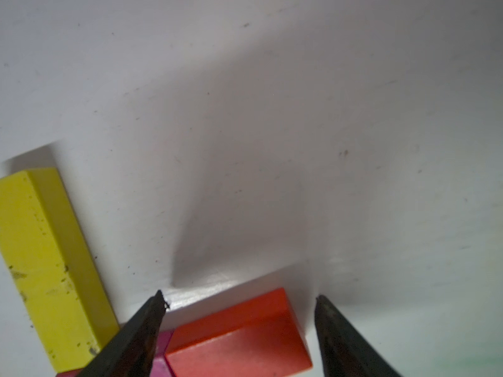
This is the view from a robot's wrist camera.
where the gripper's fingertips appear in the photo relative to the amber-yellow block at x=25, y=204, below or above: Below.
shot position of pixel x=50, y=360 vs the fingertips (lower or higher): Lower.
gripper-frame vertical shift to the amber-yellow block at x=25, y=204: Up 4.2 centimeters.
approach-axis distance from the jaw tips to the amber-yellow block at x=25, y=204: 1.3 centimeters.
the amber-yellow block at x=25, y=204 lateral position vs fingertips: Left 8.8 centimeters.
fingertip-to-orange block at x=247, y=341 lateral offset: Right 0.6 centimeters.
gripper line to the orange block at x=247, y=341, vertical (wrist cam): Down 0.8 centimeters.
